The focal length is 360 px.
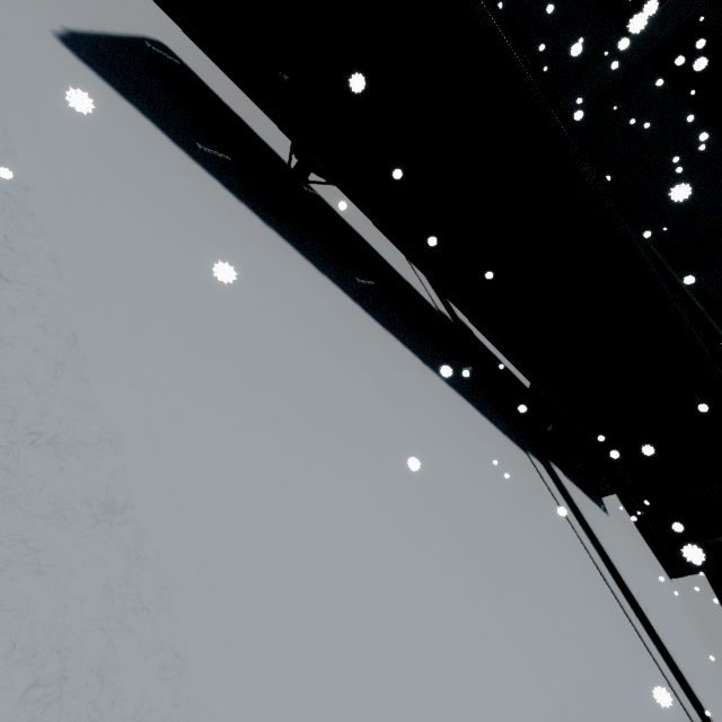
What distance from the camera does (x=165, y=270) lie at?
4238 millimetres

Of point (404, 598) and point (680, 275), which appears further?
point (680, 275)

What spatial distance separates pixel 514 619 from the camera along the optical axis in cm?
539

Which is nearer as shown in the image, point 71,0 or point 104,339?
point 104,339

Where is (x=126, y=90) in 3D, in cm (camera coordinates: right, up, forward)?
(-357, 412, 550)

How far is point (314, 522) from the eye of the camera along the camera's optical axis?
12.8 feet

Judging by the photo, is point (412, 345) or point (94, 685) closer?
point (94, 685)

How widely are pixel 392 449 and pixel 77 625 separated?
12.8ft

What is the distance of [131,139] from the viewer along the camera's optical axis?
501cm

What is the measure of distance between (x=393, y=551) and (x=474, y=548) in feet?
6.19

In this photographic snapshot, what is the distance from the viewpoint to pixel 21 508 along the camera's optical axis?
2.33 meters

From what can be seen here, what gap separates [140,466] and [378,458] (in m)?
3.01

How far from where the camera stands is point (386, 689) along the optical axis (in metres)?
3.48

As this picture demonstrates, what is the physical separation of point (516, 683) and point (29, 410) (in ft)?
20.5

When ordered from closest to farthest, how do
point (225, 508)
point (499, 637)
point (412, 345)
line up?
point (225, 508), point (499, 637), point (412, 345)

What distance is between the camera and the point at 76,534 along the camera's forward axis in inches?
96.0

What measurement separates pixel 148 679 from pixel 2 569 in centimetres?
113

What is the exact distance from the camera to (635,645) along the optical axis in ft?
25.5

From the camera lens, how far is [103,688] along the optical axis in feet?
7.13

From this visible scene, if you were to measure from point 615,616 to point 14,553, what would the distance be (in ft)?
34.3

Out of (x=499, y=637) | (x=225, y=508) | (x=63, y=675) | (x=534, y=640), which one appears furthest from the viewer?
(x=534, y=640)

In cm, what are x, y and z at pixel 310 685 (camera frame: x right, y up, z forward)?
(-42, -274, 305)

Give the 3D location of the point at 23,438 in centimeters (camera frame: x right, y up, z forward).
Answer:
(-235, -54, 251)
